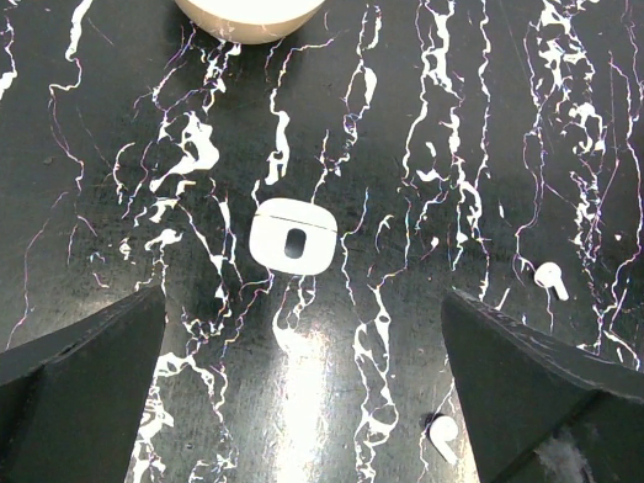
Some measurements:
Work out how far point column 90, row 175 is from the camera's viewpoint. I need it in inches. 11.5 in, roughly.
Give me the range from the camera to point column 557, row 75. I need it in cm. 38.5 cm from the camera.
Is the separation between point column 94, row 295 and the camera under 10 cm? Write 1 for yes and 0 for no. 0
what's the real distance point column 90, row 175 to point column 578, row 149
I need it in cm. Just about 35.8 cm.
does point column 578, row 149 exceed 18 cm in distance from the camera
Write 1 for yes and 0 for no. 1
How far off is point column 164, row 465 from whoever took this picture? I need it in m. 0.281 m.
